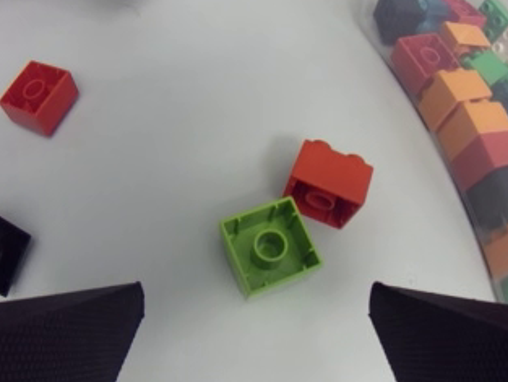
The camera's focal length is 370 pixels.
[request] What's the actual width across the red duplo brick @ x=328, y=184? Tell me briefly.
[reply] To grasp the red duplo brick @ x=328, y=184, the gripper must open about 3.1 cm.
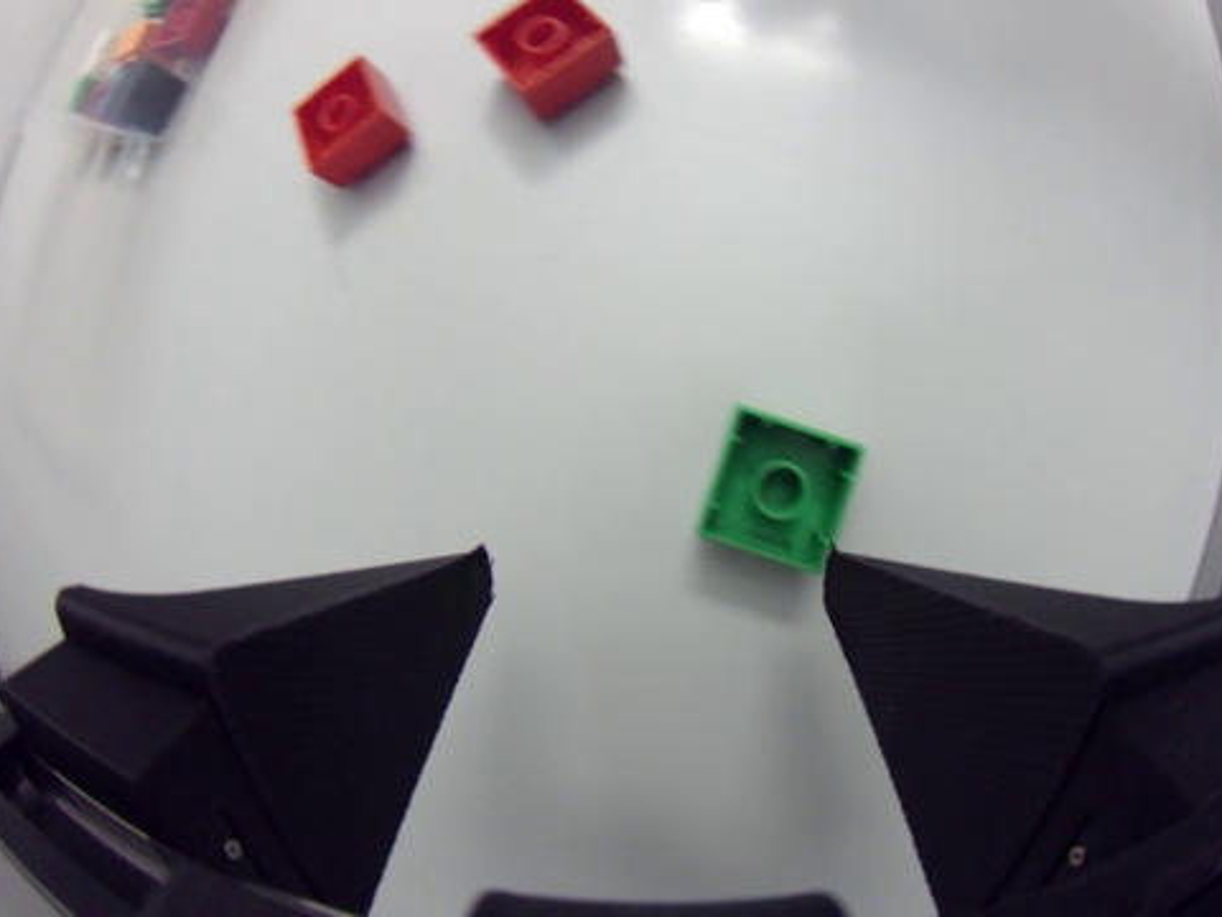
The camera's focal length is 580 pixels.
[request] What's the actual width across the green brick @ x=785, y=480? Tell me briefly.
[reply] To grasp the green brick @ x=785, y=480, the gripper must open about 3.4 cm.
